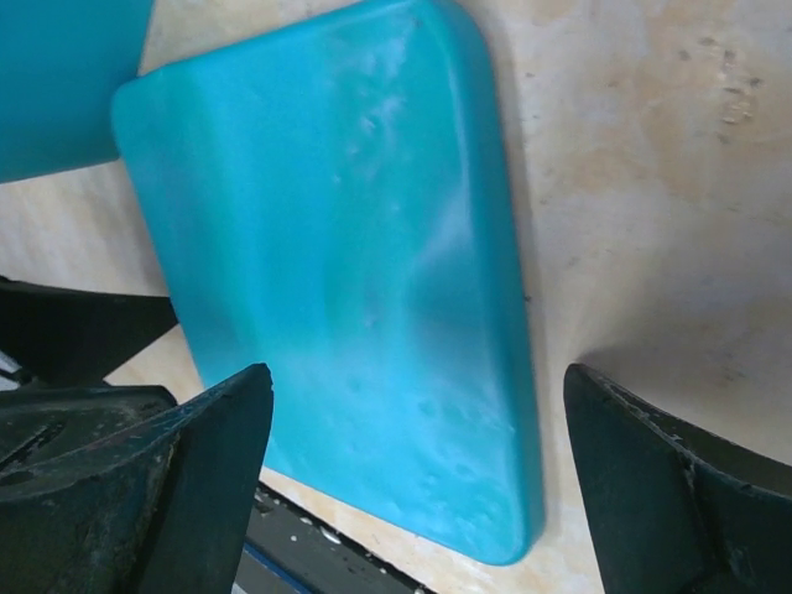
Would it be wrong to say the gripper is to the right of the teal lid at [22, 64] in the wrist camera image?
No
To bring the teal lid to the middle of the view, should the image content be dragged left or right?
Right
